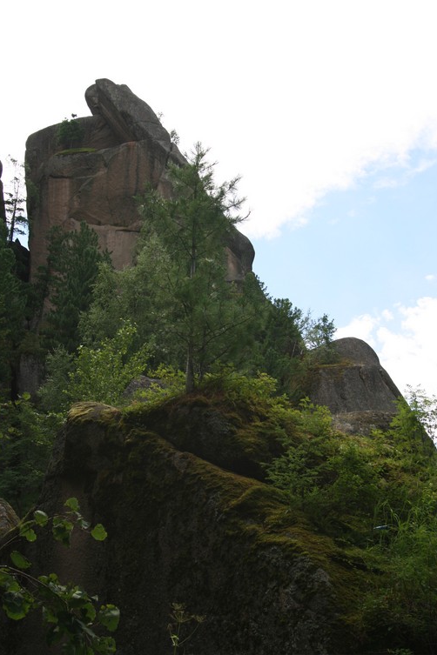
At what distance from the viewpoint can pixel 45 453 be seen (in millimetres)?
20186

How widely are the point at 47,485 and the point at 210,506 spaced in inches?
124

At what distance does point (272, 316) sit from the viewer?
26954 millimetres

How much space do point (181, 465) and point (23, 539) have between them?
7.91 ft

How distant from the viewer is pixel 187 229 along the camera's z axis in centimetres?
1160

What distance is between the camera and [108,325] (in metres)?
28.3

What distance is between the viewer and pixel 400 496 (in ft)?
26.8

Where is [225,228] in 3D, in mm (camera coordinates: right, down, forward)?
(112, -1709, 11614)

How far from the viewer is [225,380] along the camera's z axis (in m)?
10.2

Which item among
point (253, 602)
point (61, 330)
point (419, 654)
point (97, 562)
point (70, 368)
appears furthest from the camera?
point (61, 330)

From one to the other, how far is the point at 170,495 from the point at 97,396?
459 inches

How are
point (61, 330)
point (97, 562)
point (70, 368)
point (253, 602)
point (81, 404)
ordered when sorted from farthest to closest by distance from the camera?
point (61, 330) → point (70, 368) → point (81, 404) → point (97, 562) → point (253, 602)

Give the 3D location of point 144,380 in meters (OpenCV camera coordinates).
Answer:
(-2.15, 1.53, 19.38)

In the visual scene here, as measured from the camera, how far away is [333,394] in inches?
1004

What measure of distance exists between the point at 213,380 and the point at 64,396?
14.0 m

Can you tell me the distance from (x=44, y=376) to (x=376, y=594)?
27369mm

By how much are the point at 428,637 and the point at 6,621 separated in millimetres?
5784

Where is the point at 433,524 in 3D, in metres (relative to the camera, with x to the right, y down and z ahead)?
(2.24, 2.04, 6.98)

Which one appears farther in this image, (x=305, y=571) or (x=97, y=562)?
(x=97, y=562)

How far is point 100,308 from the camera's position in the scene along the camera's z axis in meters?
29.0

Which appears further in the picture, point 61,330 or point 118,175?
point 118,175

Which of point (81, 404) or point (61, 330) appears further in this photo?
point (61, 330)

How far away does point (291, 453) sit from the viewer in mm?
8752
